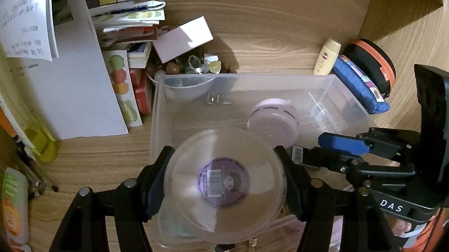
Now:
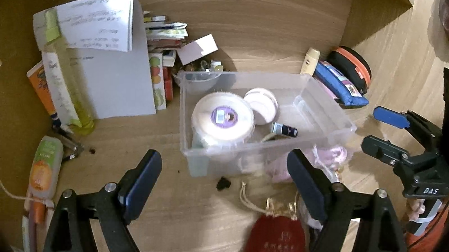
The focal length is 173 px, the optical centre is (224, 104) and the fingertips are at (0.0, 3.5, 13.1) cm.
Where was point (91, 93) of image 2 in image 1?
[46, 109]
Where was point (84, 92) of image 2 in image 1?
[38, 108]
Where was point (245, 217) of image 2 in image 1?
out of view
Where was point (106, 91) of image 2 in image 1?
[61, 106]
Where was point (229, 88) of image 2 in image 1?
[229, 92]
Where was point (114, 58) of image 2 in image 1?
[61, 63]
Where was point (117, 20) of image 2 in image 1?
[35, 10]
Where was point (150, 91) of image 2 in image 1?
[115, 105]
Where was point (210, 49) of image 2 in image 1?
[202, 39]
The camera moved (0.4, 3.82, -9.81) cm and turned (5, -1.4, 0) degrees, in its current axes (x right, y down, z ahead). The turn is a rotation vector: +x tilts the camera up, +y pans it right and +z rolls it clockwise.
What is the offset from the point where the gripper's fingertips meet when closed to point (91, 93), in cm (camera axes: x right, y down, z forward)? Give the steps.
Match in image 1: (46, 109)
Lens distortion: too large to triangulate
Depth ~ 23.4 cm
Right of the camera ~ -23.1 cm
Down from the camera ~ -1.9 cm
From the fingertips = (right, down, depth) - fingertips = (-23.1, -1.9, 23.4) - (0.0, 3.5, 13.1) = (-23.1, -5.4, 10.3) cm
Would the fingertips close on that exact spot? no
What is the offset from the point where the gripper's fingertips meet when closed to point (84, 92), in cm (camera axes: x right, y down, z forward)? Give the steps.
Match in image 1: (38, 108)
Lens distortion: too large to triangulate
Depth ~ 22.5 cm
Right of the camera ~ -24.3 cm
Down from the camera ~ -2.1 cm
From the fingertips = (right, down, depth) - fingertips = (-24.3, -2.1, 22.5) - (0.0, 3.5, 13.1) = (-24.3, -5.6, 9.4) cm
Would the fingertips close on that exact spot? no
